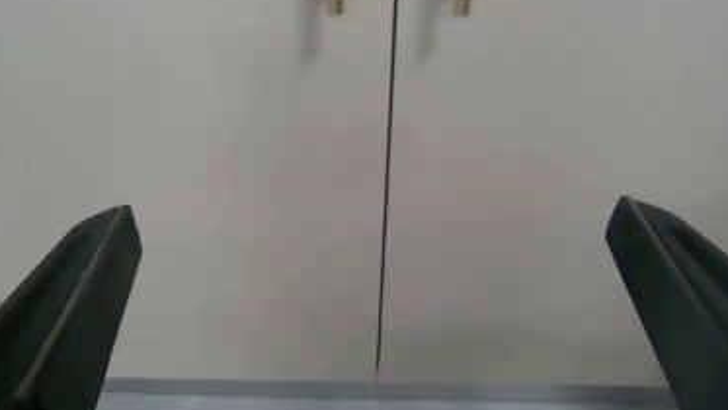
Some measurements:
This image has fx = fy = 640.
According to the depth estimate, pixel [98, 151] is 53.5 centimetres from the camera.
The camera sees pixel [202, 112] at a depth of 51.4 centimetres.
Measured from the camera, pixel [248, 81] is 49.7 centimetres away.
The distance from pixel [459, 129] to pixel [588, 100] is 10.1 centimetres.
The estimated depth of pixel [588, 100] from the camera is 51.4 centimetres.
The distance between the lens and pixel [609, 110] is 52.0 centimetres.
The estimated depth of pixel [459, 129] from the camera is 53.0 centimetres.
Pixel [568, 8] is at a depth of 46.5 centimetres.
